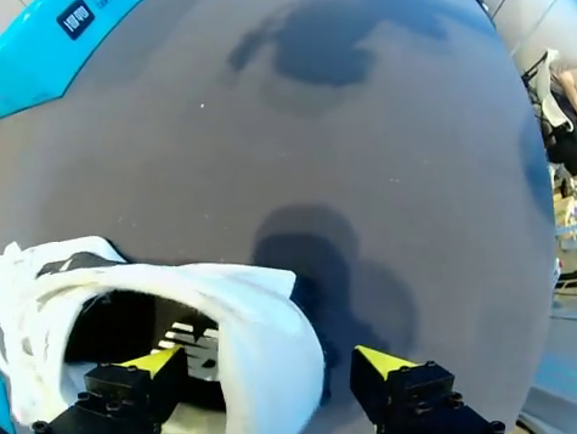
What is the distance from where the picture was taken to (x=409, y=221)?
0.576 ft

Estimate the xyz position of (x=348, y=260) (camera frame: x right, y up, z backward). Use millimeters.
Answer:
(40, -29, -169)

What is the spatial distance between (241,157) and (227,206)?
3.9 centimetres

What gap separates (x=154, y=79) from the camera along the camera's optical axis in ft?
0.697

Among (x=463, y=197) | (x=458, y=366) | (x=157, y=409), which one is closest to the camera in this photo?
(x=157, y=409)

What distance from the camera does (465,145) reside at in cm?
19.5

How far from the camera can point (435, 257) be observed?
169 mm

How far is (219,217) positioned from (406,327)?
6.10 inches

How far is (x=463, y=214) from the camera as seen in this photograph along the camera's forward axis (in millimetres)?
178

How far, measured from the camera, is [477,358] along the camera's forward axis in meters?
0.149

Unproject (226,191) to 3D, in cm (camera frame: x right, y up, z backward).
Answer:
(-4.4, 1.9, -18.0)

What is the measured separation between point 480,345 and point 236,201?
23.2cm

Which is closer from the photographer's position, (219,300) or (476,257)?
(219,300)

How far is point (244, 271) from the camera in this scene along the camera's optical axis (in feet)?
0.492

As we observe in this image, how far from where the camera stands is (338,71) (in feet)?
0.692

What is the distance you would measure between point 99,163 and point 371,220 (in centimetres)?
24.0

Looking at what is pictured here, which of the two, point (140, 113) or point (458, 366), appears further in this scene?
point (140, 113)
